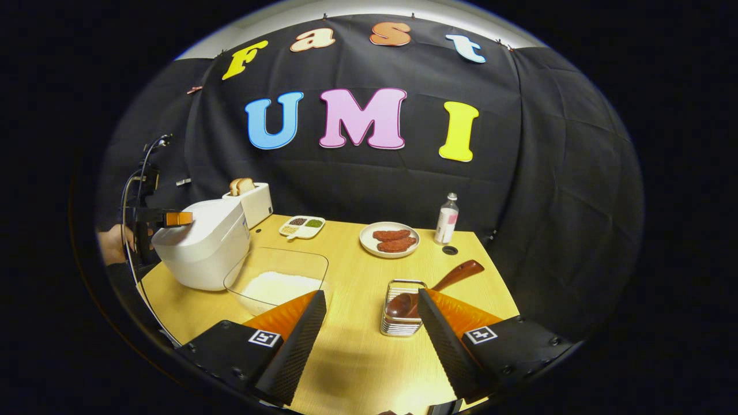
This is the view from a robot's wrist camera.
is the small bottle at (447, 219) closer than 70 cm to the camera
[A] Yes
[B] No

[A] Yes

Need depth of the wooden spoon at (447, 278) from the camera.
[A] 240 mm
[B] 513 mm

[A] 240 mm

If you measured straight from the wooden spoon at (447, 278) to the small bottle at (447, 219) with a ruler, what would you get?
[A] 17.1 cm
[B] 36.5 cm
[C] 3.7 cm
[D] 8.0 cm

[B] 36.5 cm

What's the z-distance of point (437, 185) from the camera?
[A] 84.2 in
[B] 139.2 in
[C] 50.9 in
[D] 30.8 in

[D] 30.8 in

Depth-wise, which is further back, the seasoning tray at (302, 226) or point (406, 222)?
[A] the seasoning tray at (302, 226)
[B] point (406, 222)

[B] point (406, 222)

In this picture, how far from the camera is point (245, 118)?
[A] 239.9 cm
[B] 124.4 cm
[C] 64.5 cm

[C] 64.5 cm

